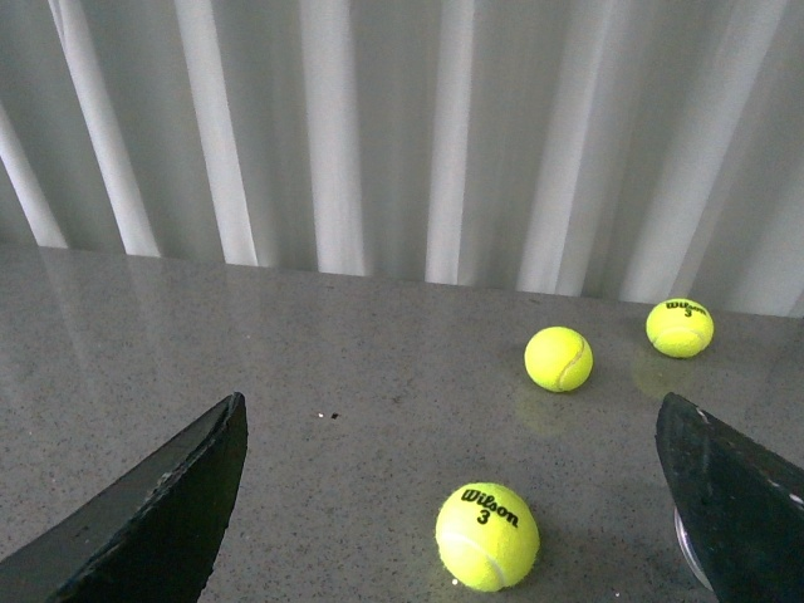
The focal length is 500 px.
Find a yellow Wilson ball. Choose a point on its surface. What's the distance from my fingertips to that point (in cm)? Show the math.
Where the fingertips would meet: at (445, 414), depth ≈ 10.2 cm
Yellow Wilson ball: at (680, 325), depth ≈ 57.2 cm
Ahead = object depth - fingertip depth = 57.2 - 10.2 = 47.0 cm
Right of the fingertips ≈ 31.1 cm
Down from the fingertips ≈ -0.2 cm
Distance = sqrt(ahead^2 + right^2 + down^2) = sqrt(47.0^2 + 31.1^2 + (-0.2)^2) = 56.4 cm
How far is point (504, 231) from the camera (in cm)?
67.9
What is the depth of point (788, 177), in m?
0.585
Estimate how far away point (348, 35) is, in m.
0.560
